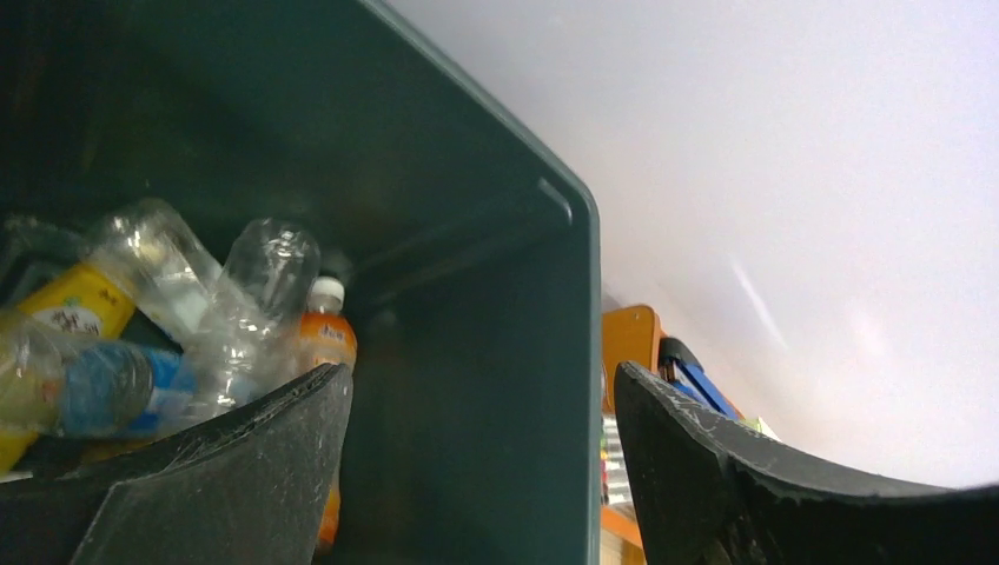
* **the white cap at [328, 288] left-right relation to gripper:** left
* **range to the white cap at [328, 288]:** 454 millimeters
